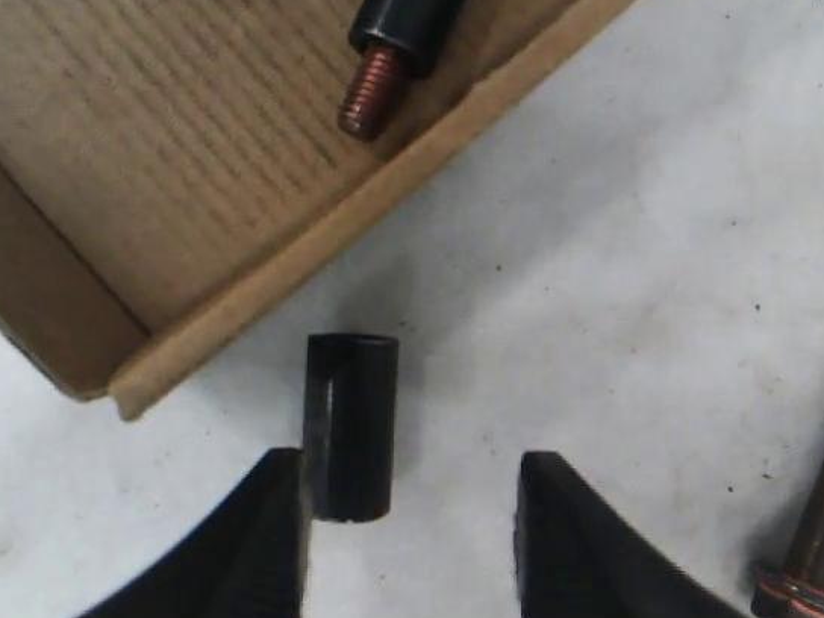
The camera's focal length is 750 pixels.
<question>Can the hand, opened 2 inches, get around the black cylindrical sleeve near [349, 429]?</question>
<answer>Yes</answer>
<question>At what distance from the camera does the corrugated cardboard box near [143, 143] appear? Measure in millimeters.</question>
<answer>Roughly 152 millimeters</answer>
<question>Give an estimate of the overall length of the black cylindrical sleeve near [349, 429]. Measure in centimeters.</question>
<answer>Roughly 3.5 centimeters</answer>
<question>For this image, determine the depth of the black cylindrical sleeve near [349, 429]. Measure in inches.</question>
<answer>Roughly 5.5 inches</answer>
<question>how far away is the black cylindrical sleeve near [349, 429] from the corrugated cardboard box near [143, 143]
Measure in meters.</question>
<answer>Roughly 0.071 meters</answer>
